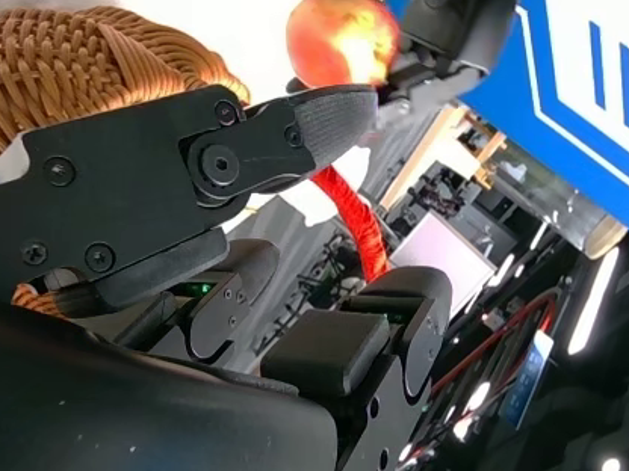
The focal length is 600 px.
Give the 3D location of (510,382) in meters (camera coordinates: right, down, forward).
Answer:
(1.641, 1.236, 4.880)

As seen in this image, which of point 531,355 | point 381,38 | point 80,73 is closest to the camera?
point 80,73

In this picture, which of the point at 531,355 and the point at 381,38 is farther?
the point at 531,355

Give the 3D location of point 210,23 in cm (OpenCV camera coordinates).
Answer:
(-7.0, -14.3, 41.1)

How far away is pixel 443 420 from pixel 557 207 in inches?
155.64

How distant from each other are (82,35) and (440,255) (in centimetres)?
199.2

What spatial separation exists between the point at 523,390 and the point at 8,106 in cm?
505.0

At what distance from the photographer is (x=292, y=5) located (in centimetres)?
50.0

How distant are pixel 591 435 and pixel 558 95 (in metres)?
3.46

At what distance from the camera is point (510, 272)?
6016 millimetres

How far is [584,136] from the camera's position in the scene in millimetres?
1176

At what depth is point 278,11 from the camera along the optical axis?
0.49m

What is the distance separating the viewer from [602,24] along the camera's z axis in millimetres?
1025

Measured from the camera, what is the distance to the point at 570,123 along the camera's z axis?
46.43 inches

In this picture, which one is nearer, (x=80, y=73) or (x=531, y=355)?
(x=80, y=73)

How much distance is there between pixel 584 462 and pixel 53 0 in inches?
168.20

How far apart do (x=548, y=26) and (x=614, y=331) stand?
13.365 feet

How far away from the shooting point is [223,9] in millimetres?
413

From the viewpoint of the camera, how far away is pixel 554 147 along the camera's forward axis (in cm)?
123.4

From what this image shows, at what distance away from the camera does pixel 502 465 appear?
4457 mm

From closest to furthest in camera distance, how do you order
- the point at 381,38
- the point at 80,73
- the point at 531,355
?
the point at 80,73 < the point at 381,38 < the point at 531,355

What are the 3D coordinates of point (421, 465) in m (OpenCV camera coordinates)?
(0.913, 1.975, 4.991)
